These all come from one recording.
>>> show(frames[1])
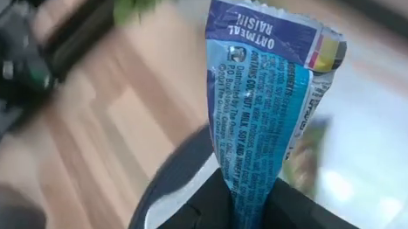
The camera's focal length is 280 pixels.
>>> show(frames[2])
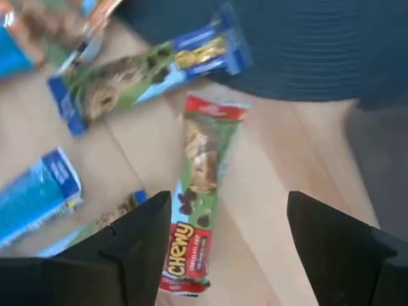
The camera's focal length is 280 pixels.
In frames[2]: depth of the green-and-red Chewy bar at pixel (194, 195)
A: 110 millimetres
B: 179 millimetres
B
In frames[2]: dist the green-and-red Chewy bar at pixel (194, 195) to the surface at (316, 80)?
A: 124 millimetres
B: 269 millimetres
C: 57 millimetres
A
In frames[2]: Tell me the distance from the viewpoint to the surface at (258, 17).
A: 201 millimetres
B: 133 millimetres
A
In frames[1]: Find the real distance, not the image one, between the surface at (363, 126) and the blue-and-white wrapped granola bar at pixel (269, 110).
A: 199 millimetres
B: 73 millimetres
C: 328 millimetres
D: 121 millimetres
A
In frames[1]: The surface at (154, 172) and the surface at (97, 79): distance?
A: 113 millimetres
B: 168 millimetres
B
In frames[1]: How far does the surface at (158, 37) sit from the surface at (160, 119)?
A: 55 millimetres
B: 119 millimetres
B
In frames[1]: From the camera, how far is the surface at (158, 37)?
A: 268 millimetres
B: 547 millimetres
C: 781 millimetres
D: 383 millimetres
D
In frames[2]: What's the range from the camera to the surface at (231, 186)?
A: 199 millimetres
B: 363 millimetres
A
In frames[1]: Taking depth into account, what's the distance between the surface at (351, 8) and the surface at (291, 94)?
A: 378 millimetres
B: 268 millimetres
B
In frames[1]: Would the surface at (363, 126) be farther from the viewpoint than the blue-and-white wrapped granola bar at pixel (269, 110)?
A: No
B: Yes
B
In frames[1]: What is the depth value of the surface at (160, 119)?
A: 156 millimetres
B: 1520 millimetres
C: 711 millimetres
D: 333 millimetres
D
